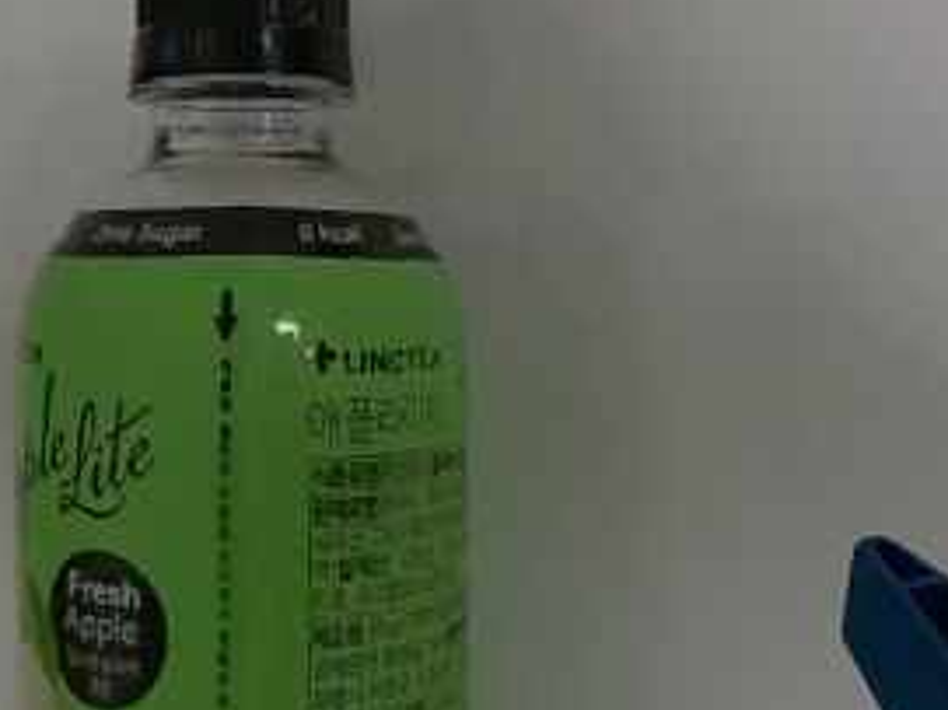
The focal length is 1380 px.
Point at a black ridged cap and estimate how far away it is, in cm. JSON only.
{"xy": [190, 5], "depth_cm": 18.6}
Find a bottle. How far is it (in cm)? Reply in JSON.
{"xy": [243, 449], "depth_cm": 16.6}
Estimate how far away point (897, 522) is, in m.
0.202
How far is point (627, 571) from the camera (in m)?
0.213
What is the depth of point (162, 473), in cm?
16.7
